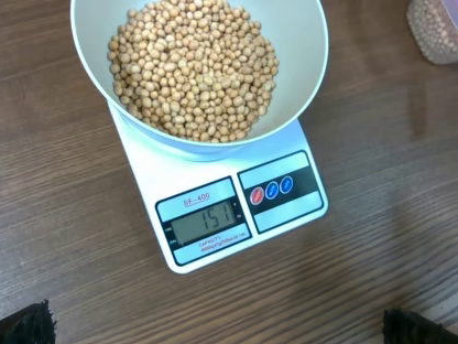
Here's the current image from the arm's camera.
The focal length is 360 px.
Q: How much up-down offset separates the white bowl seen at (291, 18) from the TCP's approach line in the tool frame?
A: 3.0 inches up
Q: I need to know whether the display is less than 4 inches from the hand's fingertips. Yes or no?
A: no
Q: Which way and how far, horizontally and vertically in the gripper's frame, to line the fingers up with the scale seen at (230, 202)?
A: 0.1 inches right, 2.5 inches down
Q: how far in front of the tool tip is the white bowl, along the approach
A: 9.4 inches
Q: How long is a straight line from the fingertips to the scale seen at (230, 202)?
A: 8.2 inches
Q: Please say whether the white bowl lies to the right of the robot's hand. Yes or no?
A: yes
